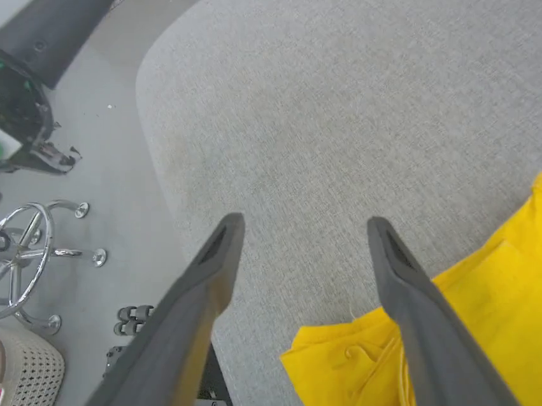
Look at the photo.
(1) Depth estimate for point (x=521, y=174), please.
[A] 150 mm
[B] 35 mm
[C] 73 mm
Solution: A
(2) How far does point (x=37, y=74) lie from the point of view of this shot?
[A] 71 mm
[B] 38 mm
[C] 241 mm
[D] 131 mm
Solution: D
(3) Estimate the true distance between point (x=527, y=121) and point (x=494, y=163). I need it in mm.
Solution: 31 mm.
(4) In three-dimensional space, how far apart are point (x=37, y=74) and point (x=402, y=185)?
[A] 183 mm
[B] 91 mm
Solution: A
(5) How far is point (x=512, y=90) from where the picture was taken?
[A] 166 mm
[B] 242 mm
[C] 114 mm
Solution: A
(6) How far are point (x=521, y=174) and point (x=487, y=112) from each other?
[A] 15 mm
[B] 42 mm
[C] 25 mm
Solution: B
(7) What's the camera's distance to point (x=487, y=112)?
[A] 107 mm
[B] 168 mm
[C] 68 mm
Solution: B
